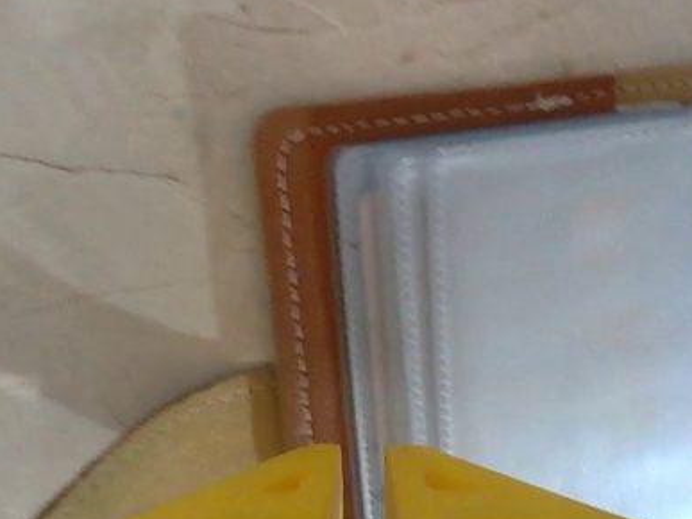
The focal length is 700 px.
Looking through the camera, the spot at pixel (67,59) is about 0.094 m away.
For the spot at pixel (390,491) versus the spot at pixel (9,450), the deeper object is the spot at pixel (9,450).
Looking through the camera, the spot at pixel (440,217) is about 0.107 m away.
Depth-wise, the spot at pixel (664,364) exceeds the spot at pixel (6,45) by 0.027 m.
